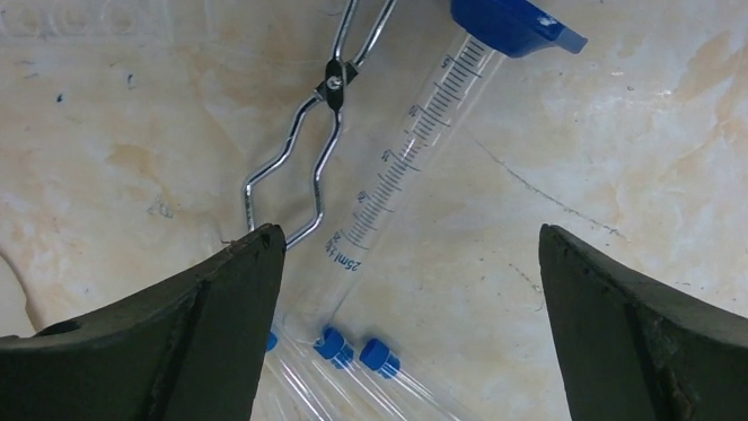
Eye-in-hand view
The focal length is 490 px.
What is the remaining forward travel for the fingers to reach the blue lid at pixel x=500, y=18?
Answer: ~4.6 cm.
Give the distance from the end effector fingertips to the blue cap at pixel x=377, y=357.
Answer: ~10.2 cm.
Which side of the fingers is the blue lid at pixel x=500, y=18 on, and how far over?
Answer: Right: 2.6 cm.
